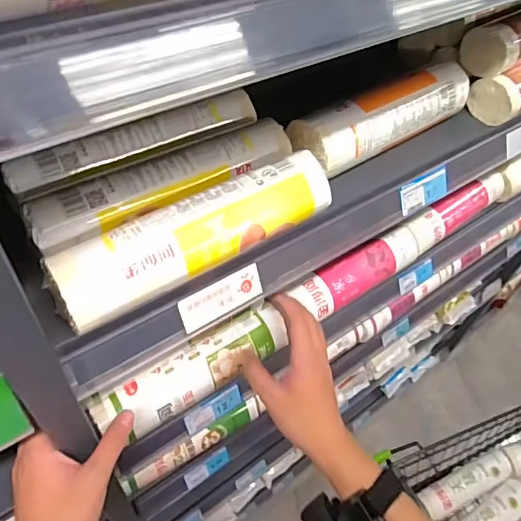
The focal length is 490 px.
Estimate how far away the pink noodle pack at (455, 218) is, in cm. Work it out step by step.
Opposite edges: (414, 239), (503, 179)
Real size ≈ 17.6 cm
Apparent size = √((503 − 414)² + (239 − 179)²) = 107 px
Distance = focal length × real size / apparent size = 490 × 17.6 / 107 = 80.6 cm
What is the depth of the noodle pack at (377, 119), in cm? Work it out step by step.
Opposite edges: (294, 150), (469, 80)
Real size ≈ 21.1 cm
Apparent size = √((469 − 294)² + (150 − 80)²) = 188 px
Distance = focal length × real size / apparent size = 490 × 21.1 / 188 = 55.0 cm
